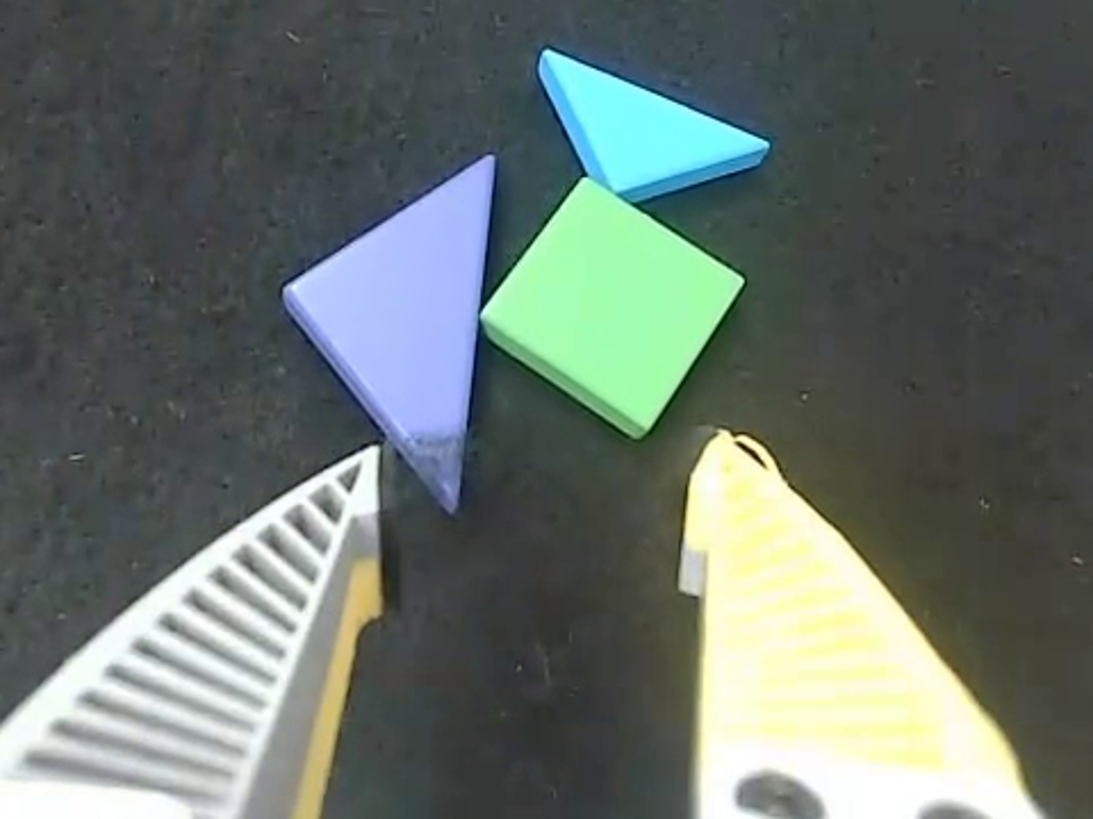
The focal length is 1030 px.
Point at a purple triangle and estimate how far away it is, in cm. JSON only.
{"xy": [404, 312], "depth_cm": 17.6}
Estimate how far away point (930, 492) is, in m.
0.181
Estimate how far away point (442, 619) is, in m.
0.167
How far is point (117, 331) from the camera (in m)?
0.181
